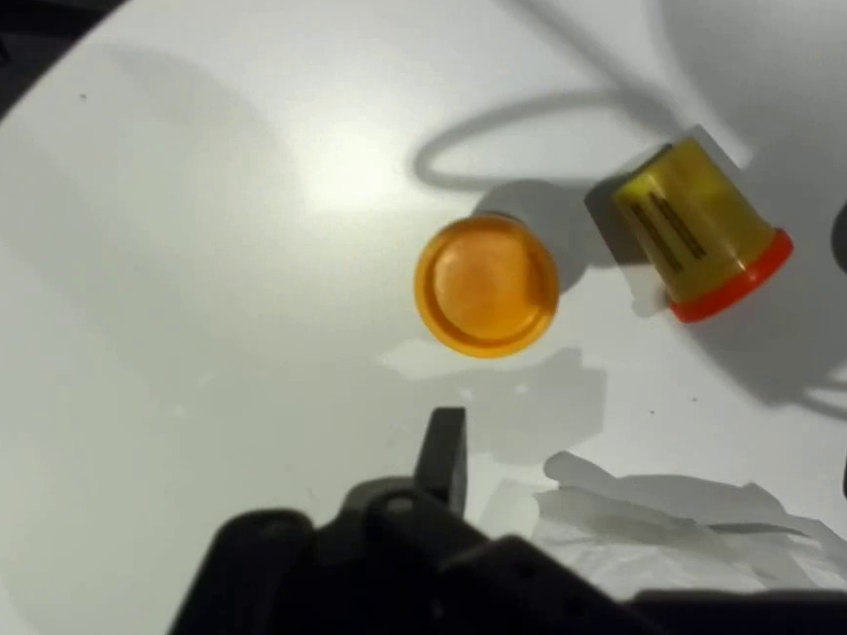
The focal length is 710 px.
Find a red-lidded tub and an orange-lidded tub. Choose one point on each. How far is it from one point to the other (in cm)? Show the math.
Red-lidded tub: pixel (702, 233), depth ≈ 25.2 cm
Orange-lidded tub: pixel (485, 285), depth ≈ 24.8 cm
Offset in the image plane ≈ 7.8 cm
Depth offset = 25.2 - 24.8 = 0.4 cm
Distance = √(offset in the image plane² + depth offset²) = √(7.8² + 0.4²) = 7.8 cm
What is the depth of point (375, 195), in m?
0.29
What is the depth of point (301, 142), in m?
0.28
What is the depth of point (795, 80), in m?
0.28
